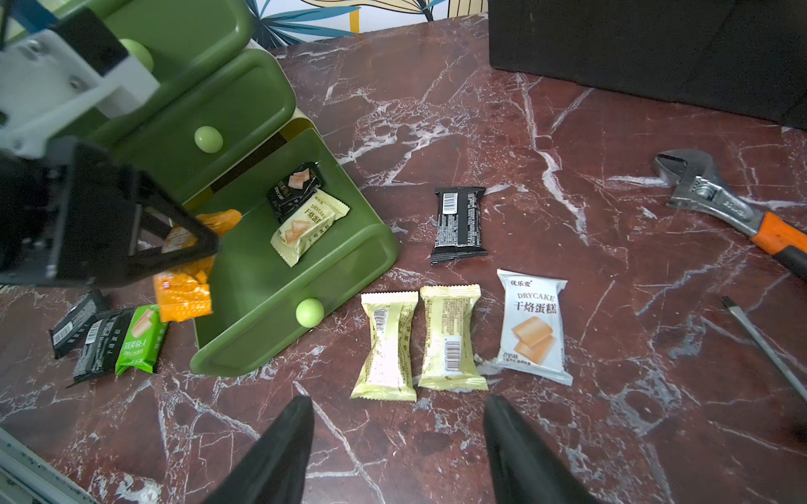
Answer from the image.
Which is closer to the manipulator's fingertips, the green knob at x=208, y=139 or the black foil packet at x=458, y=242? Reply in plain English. The black foil packet is nearest.
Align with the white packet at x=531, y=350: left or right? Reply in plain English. Right for the white packet at x=531, y=350.
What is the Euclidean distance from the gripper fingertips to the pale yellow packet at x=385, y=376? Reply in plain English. It's 5.6 in.
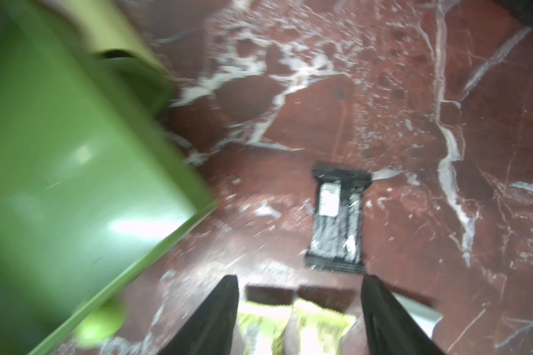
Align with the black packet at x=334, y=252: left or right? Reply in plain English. Right for the black packet.
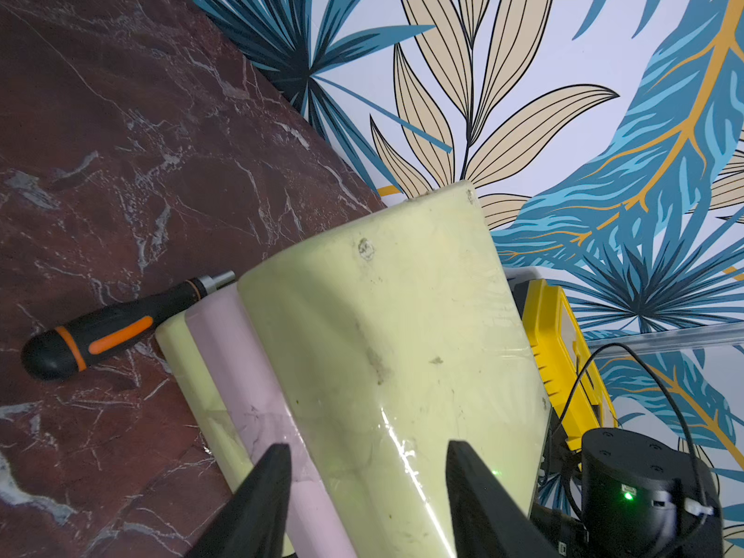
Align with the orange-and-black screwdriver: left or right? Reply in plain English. Left for the orange-and-black screwdriver.
